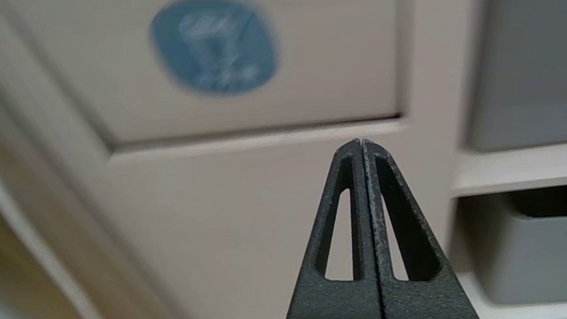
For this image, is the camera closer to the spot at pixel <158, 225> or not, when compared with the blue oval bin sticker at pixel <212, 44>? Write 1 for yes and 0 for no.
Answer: 0
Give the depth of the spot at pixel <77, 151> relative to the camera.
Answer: 17.0 inches
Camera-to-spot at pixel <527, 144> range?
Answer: 19.1 inches
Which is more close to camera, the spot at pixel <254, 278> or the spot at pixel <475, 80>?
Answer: The spot at pixel <475, 80>
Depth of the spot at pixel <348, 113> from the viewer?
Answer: 15.9 inches
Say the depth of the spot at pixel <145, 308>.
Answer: 23.7 inches
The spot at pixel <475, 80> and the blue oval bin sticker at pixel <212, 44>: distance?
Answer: 10.8 inches
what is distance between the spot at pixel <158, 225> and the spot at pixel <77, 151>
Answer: 5.1 inches
